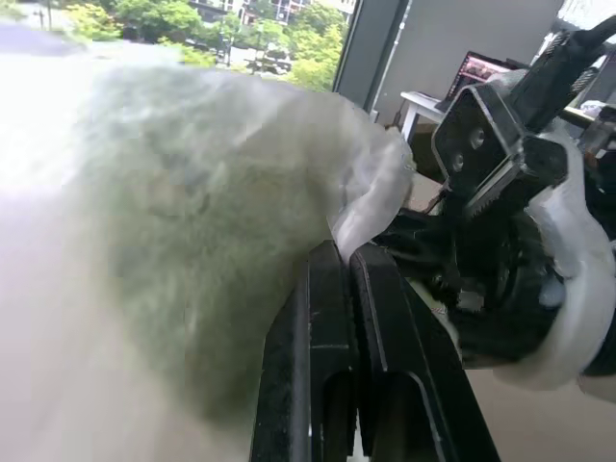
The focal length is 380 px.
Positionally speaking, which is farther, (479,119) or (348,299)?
(479,119)

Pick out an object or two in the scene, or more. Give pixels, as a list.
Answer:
- film (184, 221)

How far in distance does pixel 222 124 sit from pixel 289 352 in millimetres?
58

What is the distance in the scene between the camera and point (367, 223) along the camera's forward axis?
0.294 feet

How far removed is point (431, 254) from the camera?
0.119 metres

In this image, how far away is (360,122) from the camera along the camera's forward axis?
10.7 centimetres

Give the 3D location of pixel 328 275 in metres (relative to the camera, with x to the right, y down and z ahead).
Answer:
(0.004, 0.009, 0.074)

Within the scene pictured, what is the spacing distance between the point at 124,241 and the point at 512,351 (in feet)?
0.392

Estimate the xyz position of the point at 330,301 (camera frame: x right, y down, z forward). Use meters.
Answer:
(0.004, 0.012, 0.068)

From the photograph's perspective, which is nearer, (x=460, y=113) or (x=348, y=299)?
(x=348, y=299)

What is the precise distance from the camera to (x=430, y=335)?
6.3 cm

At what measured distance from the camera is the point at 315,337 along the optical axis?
0.062 meters

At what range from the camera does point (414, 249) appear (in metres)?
0.119

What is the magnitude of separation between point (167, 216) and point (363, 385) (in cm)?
5.3

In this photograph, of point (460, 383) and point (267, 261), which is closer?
point (460, 383)

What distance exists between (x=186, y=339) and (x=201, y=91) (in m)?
0.061

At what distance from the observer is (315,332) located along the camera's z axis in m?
0.063

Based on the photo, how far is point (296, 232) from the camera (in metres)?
0.093
